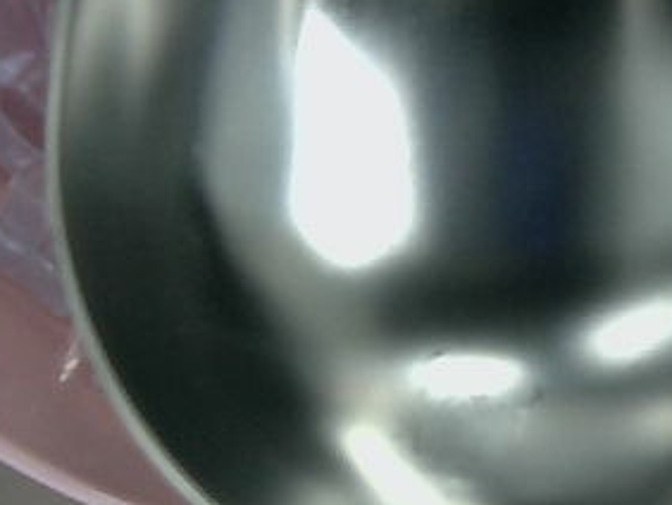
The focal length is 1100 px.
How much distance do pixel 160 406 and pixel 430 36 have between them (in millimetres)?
49

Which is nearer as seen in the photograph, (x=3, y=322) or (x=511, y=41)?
(x=511, y=41)

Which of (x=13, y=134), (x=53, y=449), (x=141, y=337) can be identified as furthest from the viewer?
(x=13, y=134)

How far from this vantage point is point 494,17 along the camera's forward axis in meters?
0.12

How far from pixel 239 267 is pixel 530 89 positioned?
0.04m

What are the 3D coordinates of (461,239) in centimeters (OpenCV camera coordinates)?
(1.4, -0.1, 12.0)

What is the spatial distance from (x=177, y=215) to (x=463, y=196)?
31 mm

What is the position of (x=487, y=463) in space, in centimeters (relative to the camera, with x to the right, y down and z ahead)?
(1.6, 2.2, 11.4)

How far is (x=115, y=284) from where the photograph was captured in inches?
4.39

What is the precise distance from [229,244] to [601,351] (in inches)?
1.64

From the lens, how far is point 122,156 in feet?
0.38

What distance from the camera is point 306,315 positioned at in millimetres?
119

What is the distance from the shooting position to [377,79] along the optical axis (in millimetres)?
122

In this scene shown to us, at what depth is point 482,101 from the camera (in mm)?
122

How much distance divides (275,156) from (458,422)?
0.04 metres

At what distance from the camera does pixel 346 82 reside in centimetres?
12.2

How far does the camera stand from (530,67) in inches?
4.80

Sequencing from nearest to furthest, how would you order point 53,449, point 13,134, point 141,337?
point 141,337 → point 53,449 → point 13,134

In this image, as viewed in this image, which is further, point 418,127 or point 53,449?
point 53,449

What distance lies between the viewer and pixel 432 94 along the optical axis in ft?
0.40

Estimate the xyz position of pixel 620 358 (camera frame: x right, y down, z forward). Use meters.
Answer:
(0.031, 0.011, 0.117)

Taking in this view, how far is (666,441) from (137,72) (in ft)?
0.22

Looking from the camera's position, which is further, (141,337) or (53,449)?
(53,449)
